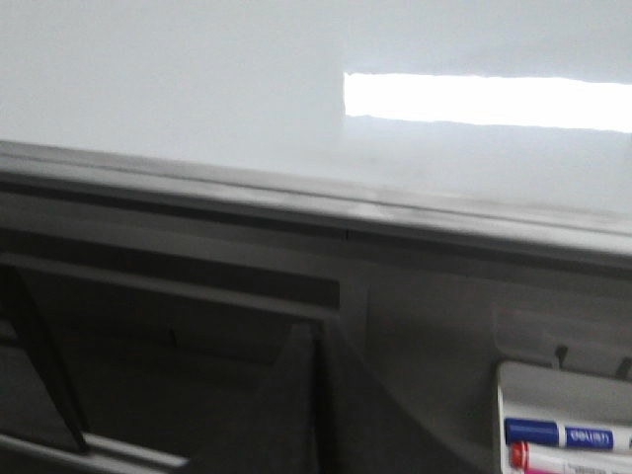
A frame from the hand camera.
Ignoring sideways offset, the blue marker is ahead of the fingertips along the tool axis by 14.4 centimetres.
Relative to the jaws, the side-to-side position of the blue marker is 16.7 centimetres to the right.
